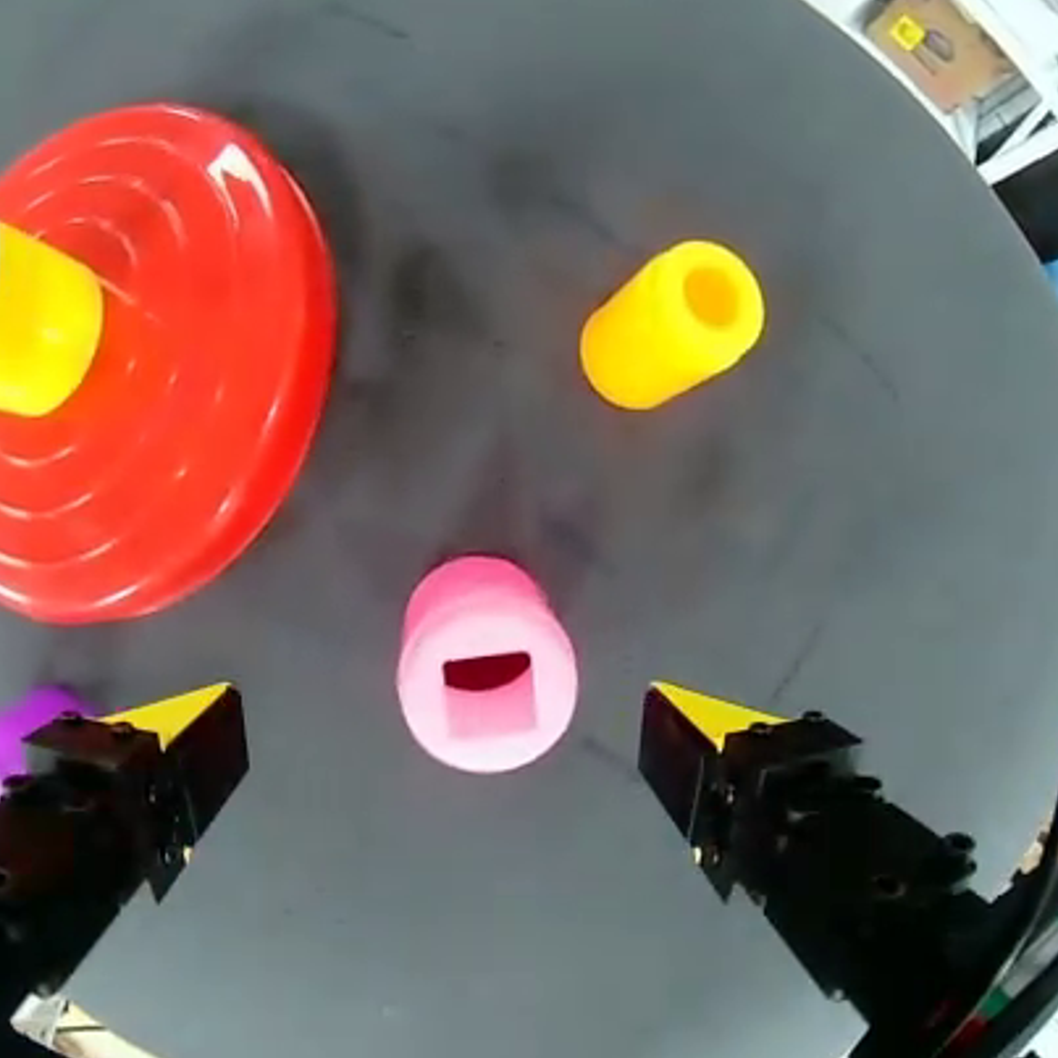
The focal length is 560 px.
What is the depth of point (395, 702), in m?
0.154
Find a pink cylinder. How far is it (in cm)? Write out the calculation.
Location: (484, 681)
Endpoints: (400, 665), (576, 665)
Apparent size = 576 - 400 = 176 px
Physical size ~ 3.3 cm
Depth = focal length * physical size / apparent size = 560 * 3.3 / 176 = 10.5 cm
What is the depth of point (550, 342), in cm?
15.4
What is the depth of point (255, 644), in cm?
15.3
